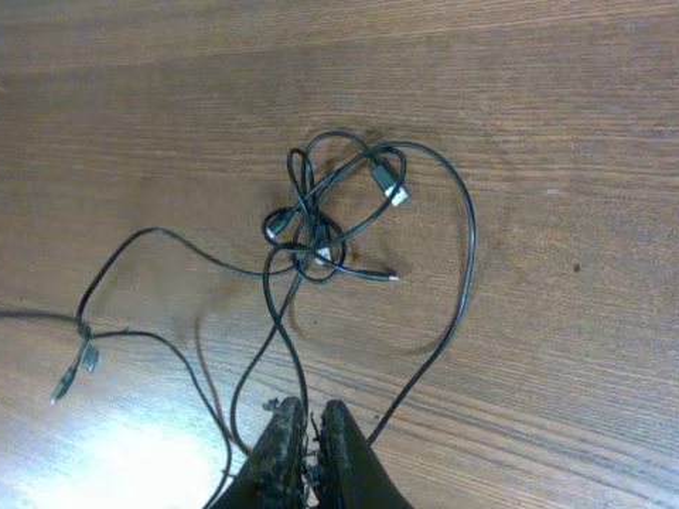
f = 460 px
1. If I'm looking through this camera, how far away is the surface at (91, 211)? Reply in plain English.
It's roughly 43.9 centimetres from the lens.
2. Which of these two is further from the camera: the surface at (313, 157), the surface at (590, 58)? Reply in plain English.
The surface at (313, 157) lies farther out.
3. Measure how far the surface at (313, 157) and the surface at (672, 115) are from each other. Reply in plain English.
About 22.2 centimetres.
